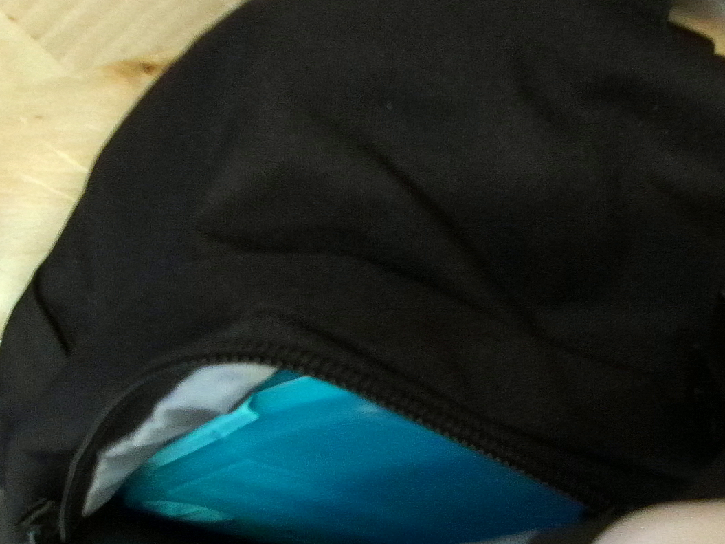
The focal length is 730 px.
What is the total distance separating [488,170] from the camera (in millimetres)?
182

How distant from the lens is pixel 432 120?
18.1cm

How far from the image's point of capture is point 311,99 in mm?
184

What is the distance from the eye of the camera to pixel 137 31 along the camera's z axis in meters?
0.229

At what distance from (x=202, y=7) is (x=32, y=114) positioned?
0.306ft

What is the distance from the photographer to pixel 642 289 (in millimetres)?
192

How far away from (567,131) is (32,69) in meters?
0.174

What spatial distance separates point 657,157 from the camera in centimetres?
18.6

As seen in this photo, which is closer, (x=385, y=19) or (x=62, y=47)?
(x=385, y=19)

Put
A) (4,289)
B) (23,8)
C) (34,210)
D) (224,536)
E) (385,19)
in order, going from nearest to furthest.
1. (385,19)
2. (23,8)
3. (224,536)
4. (34,210)
5. (4,289)

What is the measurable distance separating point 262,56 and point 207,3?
0.040 m

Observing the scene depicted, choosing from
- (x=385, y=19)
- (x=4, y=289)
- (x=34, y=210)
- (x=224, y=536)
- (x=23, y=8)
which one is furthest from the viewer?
(x=4, y=289)

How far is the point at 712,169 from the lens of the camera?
0.185 m

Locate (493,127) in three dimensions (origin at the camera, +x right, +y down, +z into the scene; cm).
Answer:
(3.3, -3.6, 18.0)

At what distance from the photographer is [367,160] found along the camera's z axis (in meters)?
0.184

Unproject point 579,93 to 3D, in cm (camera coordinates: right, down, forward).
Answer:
(5.5, -4.5, 18.0)

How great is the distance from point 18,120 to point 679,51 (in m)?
0.224

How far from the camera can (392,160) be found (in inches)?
7.24

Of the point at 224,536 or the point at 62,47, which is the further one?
the point at 224,536

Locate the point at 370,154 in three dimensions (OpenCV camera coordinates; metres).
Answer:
(0.002, -0.029, 0.184)

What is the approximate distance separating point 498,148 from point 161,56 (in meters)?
0.114

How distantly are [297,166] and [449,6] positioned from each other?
0.174ft
